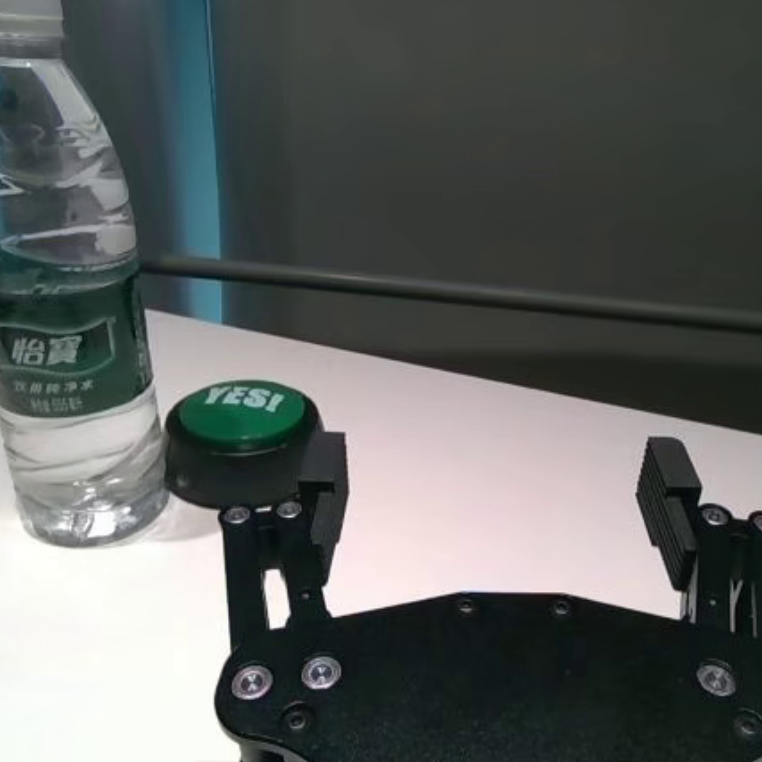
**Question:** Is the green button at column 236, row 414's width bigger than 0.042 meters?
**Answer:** Yes.

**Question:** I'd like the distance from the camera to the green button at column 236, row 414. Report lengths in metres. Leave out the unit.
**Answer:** 0.339

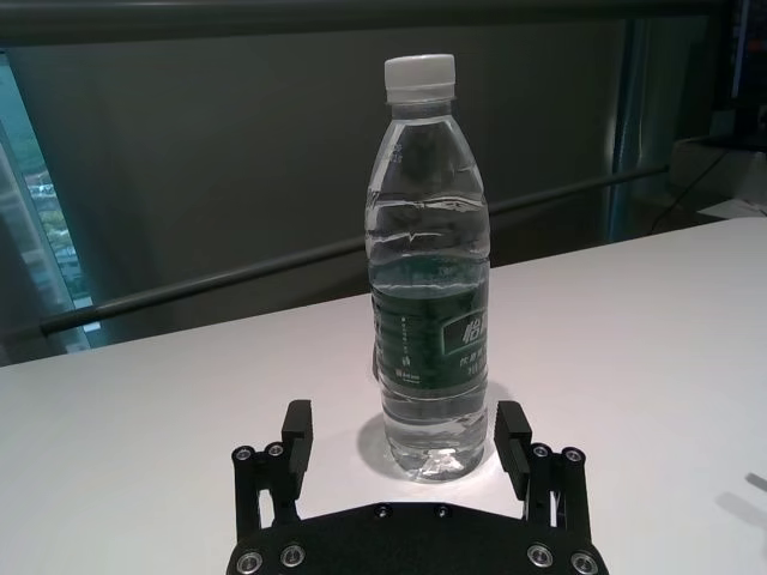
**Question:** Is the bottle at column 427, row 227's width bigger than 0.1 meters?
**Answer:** No.

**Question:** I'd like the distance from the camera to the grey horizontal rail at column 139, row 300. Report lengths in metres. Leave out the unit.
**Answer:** 0.697

